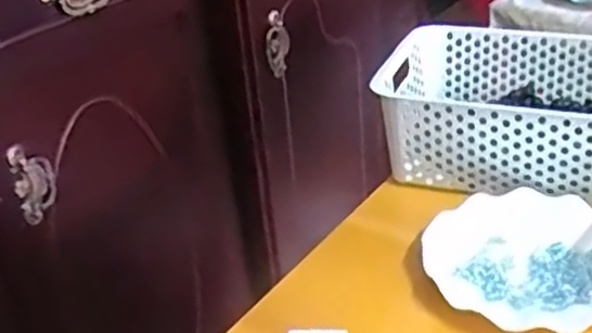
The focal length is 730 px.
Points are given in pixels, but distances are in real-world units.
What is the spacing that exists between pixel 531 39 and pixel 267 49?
34.7 centimetres

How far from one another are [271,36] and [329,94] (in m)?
0.17

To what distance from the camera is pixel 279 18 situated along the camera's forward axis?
3.200 ft

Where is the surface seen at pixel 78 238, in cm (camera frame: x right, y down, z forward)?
(-25.1, 8.2, 90.4)

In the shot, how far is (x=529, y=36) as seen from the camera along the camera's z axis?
0.82 meters

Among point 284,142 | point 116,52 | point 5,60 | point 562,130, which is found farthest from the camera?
point 284,142

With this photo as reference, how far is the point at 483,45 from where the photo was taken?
33.10 inches

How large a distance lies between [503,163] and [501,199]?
0.118ft

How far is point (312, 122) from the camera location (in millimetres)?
1116

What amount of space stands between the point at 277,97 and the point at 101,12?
311 millimetres

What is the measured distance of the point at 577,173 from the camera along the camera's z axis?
67.4 centimetres

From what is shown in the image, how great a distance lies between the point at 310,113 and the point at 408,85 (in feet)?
0.96

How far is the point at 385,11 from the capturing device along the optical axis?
4.989 ft

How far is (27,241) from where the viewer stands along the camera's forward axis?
0.81 meters

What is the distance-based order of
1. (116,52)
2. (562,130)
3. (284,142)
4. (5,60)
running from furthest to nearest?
(284,142), (116,52), (5,60), (562,130)

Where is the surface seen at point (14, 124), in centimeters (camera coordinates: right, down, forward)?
(-27.4, -4.3, 76.1)

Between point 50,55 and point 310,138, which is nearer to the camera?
point 50,55

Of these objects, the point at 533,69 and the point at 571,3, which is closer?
the point at 533,69

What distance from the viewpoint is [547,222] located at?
0.67 metres

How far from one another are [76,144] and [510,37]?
0.50 metres

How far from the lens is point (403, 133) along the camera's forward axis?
0.73 meters

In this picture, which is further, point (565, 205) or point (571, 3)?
point (571, 3)

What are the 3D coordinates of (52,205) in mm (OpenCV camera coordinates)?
(-259, 41, 833)
